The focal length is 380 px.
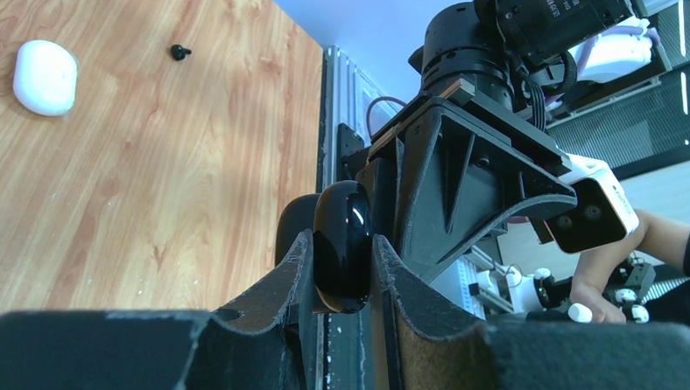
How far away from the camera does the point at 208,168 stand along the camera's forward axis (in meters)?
0.43

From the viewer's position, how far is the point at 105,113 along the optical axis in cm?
35.8

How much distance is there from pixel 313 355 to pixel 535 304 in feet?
2.72

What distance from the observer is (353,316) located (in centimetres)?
54.3

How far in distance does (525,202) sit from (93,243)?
12.83 inches

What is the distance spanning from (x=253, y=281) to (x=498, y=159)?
324 millimetres

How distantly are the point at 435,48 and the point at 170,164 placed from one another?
292mm

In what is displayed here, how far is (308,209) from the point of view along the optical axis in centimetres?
17.3

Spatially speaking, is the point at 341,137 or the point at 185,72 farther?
the point at 341,137

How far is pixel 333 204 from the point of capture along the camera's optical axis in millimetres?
146

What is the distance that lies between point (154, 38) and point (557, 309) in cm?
107.5

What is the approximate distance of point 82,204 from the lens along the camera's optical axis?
316mm

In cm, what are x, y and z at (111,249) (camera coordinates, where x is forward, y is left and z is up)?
(32.2, 19.9, -4.7)

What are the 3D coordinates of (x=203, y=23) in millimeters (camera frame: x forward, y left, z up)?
(508, 190, 232)

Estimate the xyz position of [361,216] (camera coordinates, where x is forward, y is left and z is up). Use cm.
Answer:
(14.6, -0.6, -0.8)

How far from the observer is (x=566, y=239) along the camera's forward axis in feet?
0.77

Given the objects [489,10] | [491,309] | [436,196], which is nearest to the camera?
[436,196]

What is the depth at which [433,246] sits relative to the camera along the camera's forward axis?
160 mm

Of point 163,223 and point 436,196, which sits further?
point 163,223

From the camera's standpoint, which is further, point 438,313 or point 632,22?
point 632,22

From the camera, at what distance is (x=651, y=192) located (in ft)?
11.26

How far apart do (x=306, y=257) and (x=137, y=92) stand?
14.44 inches

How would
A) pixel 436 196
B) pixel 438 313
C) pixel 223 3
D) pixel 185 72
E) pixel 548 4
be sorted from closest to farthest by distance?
pixel 438 313, pixel 436 196, pixel 548 4, pixel 185 72, pixel 223 3
